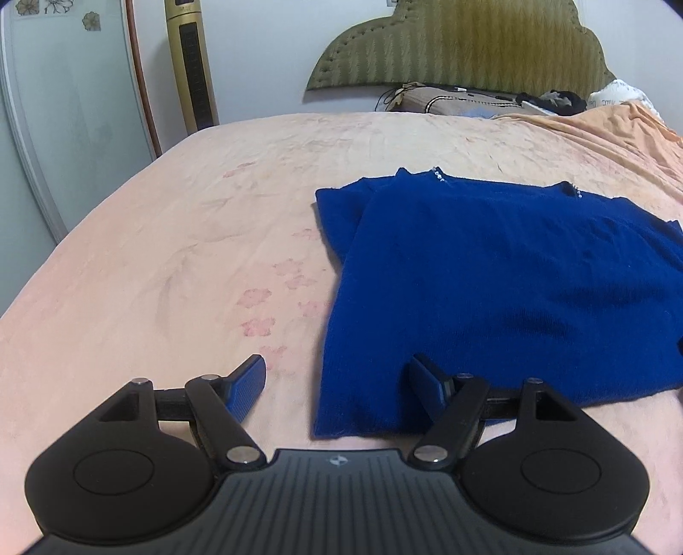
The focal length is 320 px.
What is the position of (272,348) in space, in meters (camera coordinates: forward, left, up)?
(0.179, 0.038, -0.038)

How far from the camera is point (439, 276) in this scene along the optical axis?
193 mm

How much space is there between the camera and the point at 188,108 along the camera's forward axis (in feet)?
3.142

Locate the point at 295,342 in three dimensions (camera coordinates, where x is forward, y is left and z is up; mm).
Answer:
(182, 25, -34)

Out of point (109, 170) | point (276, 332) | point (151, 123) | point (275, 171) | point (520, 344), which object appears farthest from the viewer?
point (151, 123)

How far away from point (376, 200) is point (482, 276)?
0.109 metres

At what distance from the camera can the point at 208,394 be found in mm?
85

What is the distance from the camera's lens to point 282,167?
0.382 m

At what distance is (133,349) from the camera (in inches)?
7.04

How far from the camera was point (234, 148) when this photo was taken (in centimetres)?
47.5

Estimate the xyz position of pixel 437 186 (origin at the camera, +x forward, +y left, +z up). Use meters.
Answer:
(0.298, -0.099, 0.097)

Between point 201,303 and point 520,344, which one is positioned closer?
point 520,344

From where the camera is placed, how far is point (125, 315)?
7.97 inches

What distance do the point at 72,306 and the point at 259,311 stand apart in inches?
7.37

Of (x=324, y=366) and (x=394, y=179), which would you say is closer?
(x=324, y=366)

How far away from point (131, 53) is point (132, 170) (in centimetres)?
55.8

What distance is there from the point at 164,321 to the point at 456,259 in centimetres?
20.4

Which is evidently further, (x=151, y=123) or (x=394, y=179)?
(x=151, y=123)

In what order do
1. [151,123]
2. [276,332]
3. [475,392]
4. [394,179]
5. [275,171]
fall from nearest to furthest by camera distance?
[475,392] → [276,332] → [394,179] → [275,171] → [151,123]

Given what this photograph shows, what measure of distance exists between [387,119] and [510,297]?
502 millimetres

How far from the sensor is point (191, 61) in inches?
33.18

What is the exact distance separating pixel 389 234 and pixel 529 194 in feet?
0.697

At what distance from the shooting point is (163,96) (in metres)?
1.094
